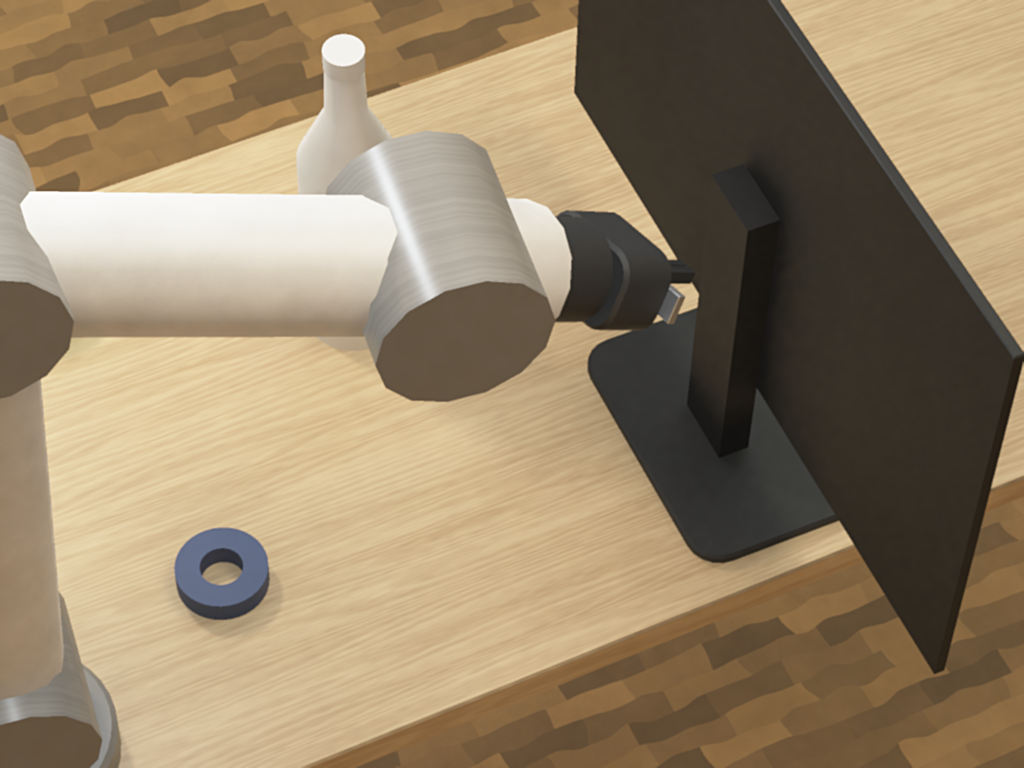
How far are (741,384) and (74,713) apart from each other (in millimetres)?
549

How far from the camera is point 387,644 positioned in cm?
215.8

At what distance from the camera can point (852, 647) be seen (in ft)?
9.822

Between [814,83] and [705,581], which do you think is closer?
[814,83]

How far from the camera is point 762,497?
2.228 m

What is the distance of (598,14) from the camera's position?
2252mm

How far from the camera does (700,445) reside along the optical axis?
2.255 m

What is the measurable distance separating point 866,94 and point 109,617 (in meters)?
0.785

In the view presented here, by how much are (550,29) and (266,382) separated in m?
1.287

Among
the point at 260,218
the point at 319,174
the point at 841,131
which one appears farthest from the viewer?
the point at 319,174

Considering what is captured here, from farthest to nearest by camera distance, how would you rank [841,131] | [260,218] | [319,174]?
[319,174] > [841,131] > [260,218]

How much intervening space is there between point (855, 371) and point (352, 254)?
455 millimetres

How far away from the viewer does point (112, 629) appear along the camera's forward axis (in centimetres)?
216.2

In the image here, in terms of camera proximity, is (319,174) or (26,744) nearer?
(26,744)

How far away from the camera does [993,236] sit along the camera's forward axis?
7.858 ft

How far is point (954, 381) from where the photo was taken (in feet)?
6.089

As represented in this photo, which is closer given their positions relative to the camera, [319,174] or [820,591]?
[319,174]

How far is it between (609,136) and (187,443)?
1.332 ft

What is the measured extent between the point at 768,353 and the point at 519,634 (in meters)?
0.273

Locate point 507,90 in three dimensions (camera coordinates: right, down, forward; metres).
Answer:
(-0.004, -0.245, 2.480)

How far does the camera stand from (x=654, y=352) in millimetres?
2307

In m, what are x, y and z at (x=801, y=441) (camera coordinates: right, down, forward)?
(0.209, 0.041, 2.147)

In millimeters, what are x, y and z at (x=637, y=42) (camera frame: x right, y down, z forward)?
(92, -252, 2192)
